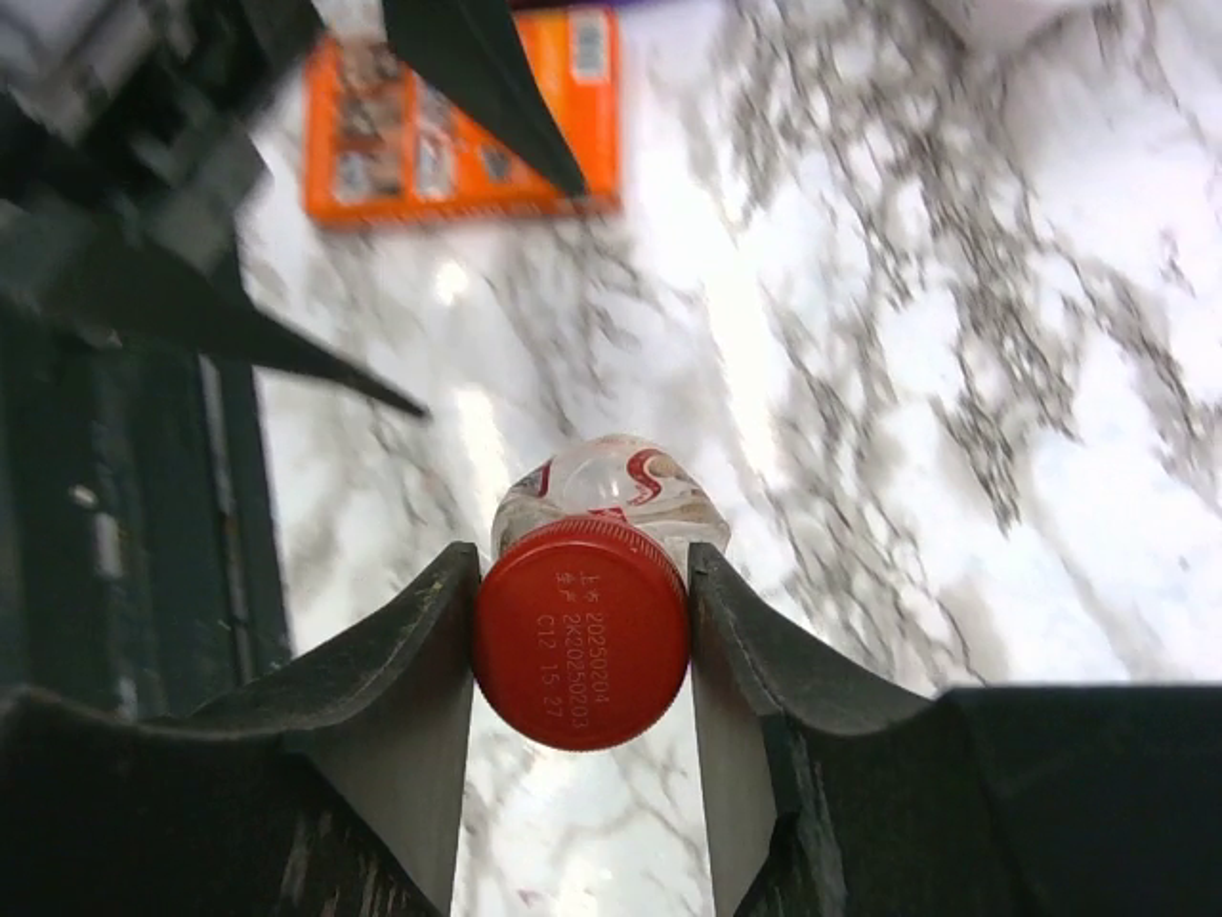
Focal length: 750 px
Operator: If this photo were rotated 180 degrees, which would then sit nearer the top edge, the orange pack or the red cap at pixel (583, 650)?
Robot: The red cap
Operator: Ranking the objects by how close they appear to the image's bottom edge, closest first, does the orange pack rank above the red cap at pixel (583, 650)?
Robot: No
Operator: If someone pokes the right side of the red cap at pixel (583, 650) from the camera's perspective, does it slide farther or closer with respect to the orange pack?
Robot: Closer
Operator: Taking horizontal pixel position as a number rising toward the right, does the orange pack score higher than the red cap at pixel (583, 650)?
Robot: No
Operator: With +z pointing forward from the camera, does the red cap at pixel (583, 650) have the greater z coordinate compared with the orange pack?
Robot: No
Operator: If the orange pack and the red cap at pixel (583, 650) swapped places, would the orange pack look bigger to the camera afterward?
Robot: Yes
